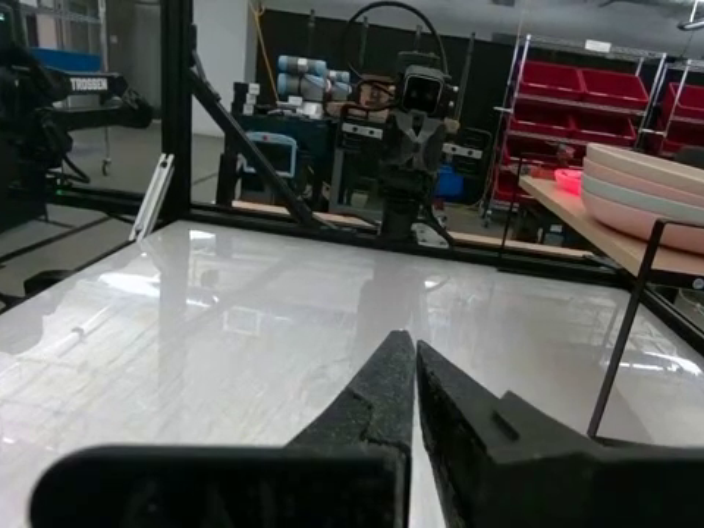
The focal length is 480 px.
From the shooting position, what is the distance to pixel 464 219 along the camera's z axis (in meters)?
3.700

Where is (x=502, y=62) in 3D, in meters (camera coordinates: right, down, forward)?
(1.249, -1.676, 3.923)

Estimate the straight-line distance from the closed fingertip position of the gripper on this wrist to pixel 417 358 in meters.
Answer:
0.017

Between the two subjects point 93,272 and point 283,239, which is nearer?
point 93,272

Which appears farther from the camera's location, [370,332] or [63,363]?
[370,332]

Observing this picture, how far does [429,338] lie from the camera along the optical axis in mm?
494

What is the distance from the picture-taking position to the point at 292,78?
2.912 meters

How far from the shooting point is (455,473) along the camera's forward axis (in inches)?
2.84

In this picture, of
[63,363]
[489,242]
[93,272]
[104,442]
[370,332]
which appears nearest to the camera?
[104,442]

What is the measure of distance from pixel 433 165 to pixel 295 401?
32.3cm

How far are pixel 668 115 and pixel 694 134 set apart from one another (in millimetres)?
258

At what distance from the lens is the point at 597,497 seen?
0.036 meters

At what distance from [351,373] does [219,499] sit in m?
0.384

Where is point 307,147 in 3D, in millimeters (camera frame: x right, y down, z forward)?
(-254, -663, 2717)

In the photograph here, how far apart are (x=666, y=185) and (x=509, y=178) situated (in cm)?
382.5

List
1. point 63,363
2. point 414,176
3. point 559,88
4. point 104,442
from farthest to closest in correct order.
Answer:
point 559,88 → point 414,176 → point 63,363 → point 104,442

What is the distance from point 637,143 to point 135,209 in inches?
164.31

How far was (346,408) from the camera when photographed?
0.069 metres

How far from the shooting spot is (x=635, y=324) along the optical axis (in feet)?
1.949

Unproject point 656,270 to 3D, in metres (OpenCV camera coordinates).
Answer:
(0.204, 0.004, 0.313)

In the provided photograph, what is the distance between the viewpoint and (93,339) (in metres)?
0.410

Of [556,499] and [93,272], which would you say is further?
[93,272]

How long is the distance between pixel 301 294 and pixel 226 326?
116mm

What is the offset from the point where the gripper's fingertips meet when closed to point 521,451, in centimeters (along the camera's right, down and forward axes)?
(0.7, 0.3, -5.3)

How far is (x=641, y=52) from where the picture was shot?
3.887 metres

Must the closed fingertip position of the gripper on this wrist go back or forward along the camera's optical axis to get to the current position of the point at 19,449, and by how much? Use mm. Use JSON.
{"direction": "forward", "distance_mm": 179}

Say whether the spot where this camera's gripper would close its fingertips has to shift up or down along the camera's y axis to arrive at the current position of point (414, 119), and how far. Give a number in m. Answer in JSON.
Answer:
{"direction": "up", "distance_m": 0.190}
